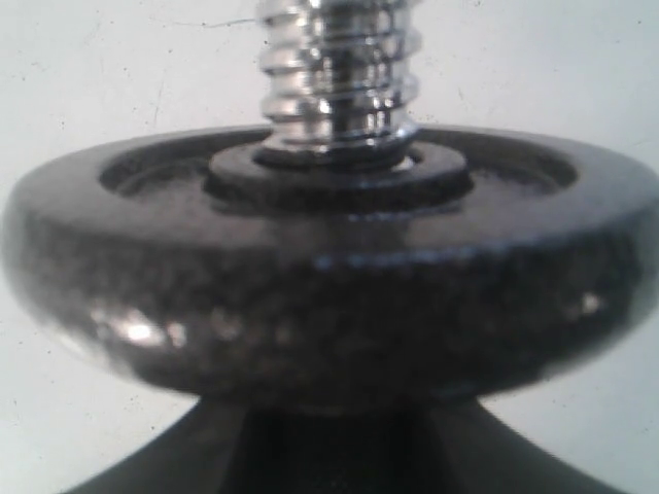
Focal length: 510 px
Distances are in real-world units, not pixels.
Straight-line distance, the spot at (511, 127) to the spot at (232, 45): 101 mm.
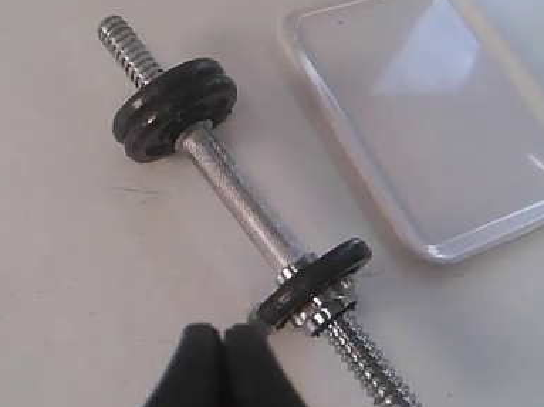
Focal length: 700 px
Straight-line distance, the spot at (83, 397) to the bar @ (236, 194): 167 mm.
